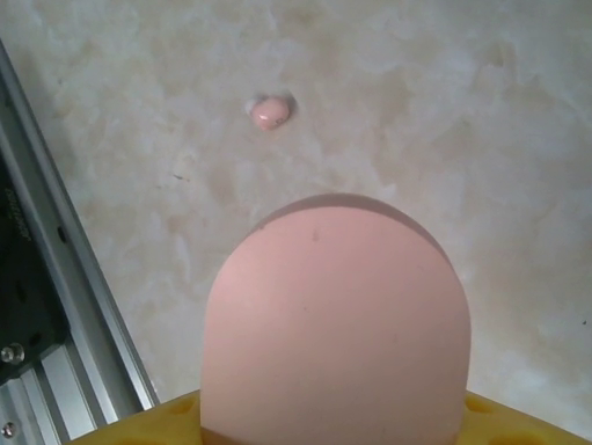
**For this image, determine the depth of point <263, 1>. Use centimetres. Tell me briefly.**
Looking through the camera, point <263, 1> is about 28.9 cm away.

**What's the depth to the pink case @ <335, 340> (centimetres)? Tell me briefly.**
From the lens, the pink case @ <335, 340> is about 6.3 cm away.

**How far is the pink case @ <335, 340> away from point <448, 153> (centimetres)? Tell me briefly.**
Point <448, 153> lies at a distance from the pink case @ <335, 340> of about 19.0 cm.

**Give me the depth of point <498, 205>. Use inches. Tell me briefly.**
Point <498, 205> has a depth from the camera of 8.5 in.

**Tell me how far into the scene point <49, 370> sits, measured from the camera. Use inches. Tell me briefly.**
From the lens, point <49, 370> is about 11.9 in away.

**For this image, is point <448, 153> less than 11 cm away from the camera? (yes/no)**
no

